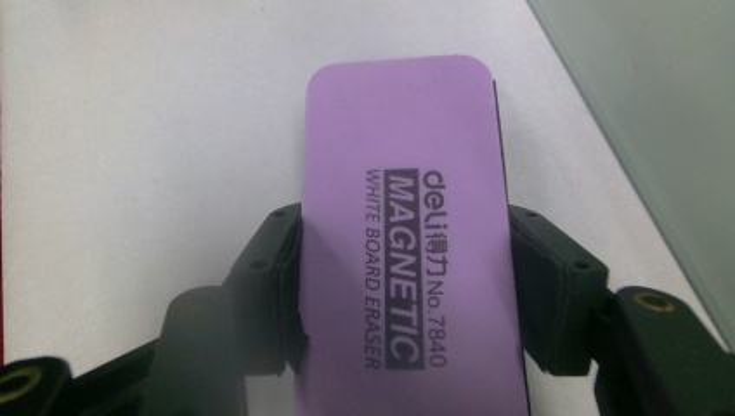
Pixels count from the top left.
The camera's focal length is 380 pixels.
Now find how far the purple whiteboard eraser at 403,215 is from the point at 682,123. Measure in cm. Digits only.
9.0

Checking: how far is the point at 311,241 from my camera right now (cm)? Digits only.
8.4

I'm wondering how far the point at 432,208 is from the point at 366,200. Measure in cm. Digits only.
1.5

